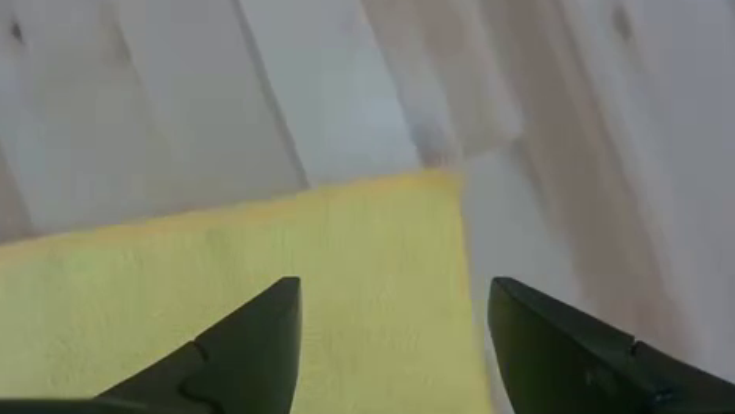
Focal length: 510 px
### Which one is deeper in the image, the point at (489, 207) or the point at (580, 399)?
The point at (489, 207)

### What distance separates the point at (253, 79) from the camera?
7.3 in

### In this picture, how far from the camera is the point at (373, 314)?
7.5 in

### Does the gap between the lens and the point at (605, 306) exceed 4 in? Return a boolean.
True

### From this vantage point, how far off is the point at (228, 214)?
7.2 in

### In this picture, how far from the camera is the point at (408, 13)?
7.8 in

